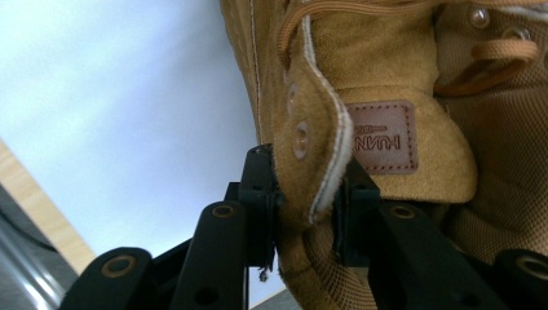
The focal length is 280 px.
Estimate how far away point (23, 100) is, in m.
0.197
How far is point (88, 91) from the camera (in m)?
0.199
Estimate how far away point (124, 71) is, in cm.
19.9
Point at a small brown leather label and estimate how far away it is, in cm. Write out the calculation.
Position in the image: (383, 137)
Edge pixels: (380, 101), (386, 173)
Apparent span = √((386 − 380)² + (173 − 101)²) = 72 px
Actual span ≈ 2.4 cm
Distance = focal length × actual span ÷ apparent span = 280 × 2.4 ÷ 72 = 9.3 cm
